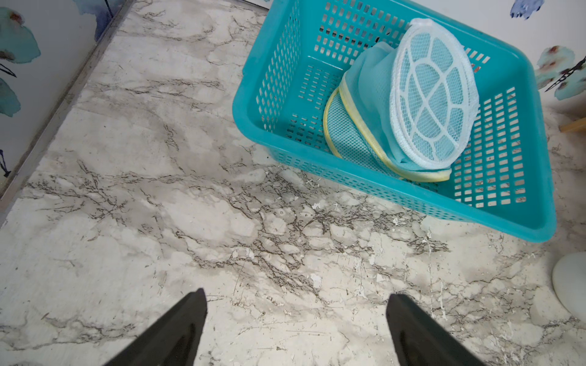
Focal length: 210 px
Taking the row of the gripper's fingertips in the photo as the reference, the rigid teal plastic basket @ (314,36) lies above it.
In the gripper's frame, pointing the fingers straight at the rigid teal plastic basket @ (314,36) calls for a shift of 3.0 cm to the right and 14.0 cm up.
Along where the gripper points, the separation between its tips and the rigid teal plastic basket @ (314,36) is 32.5 cm.
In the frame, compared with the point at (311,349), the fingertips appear higher.
